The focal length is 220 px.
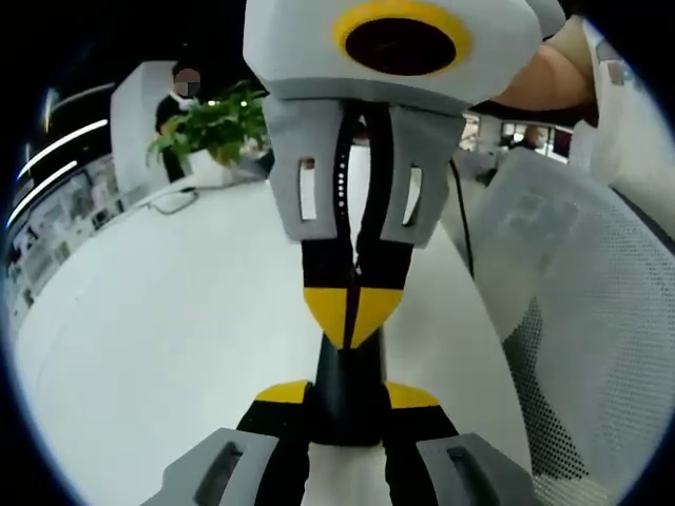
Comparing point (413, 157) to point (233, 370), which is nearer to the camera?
point (413, 157)

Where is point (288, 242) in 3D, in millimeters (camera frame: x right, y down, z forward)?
(-77, -36, 280)

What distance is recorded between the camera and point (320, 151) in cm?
8.0

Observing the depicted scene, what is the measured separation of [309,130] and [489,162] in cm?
497.6

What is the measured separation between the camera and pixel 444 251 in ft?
0.829

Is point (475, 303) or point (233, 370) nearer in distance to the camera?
point (233, 370)

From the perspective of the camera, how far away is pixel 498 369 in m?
0.126

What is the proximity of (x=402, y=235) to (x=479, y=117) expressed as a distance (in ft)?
18.271

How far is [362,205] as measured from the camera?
38.6 cm

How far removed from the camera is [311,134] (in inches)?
3.02

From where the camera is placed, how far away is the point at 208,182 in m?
0.572

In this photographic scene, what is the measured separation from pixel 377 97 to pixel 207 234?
13.75 inches

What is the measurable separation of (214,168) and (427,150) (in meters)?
0.667

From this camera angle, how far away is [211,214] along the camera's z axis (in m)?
0.388

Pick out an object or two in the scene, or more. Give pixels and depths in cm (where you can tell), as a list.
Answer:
- slim black remote control (345, 370): 12.5 cm
- white table (179, 316): 17.3 cm
- potted green plant (216, 121): 40.9 cm
- person (179, 100)
- white mesh chair (591, 348)

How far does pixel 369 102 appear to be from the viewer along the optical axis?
0.246 ft

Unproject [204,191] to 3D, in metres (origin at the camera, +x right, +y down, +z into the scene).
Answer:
(-0.454, -0.251, 0.565)

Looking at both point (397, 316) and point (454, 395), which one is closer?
point (454, 395)
